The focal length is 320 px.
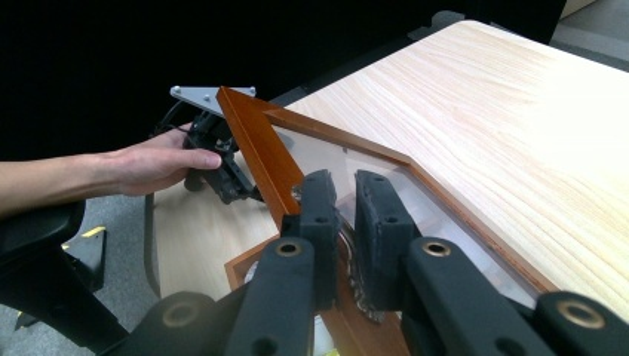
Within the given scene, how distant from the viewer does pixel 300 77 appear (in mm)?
1209

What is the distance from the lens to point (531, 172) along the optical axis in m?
0.33

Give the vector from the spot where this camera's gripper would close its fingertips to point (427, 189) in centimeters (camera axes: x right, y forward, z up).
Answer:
(10.0, 19.5, -0.4)

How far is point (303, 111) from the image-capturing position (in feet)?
1.69

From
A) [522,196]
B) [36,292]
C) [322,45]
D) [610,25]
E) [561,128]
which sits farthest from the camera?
[610,25]

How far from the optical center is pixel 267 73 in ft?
3.73

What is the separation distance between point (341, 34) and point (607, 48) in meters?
1.23

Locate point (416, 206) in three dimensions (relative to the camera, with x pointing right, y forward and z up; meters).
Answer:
(0.091, 0.287, -0.026)

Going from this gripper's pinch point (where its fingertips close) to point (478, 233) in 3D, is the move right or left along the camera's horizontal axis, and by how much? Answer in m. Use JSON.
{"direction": "right", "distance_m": 0.127}

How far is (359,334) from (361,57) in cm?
137.3

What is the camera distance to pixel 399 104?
460mm

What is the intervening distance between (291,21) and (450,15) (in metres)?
0.90

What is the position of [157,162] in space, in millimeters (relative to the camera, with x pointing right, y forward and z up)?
(-165, 339, 16)

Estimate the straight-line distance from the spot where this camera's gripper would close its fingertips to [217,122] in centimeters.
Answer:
27.3

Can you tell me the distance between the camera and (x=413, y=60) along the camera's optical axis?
0.52 metres

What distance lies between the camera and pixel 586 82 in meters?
0.39

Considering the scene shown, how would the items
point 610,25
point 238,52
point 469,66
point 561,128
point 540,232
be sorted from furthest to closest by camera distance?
point 610,25, point 238,52, point 469,66, point 561,128, point 540,232

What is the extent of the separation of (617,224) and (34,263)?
59.5cm

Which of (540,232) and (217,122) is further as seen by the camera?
(217,122)

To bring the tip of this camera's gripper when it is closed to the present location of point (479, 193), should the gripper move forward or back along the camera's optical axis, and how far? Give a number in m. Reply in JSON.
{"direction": "forward", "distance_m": 0.220}

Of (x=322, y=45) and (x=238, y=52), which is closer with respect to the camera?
(x=238, y=52)

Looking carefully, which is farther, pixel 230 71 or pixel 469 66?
pixel 230 71

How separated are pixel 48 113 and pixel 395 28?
125.3 centimetres

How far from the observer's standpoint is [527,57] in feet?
1.48

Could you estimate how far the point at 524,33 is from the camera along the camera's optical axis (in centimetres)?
123.7

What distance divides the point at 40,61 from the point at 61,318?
709 millimetres

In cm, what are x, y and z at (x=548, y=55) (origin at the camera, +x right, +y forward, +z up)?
(32.5, 44.3, 16.9)
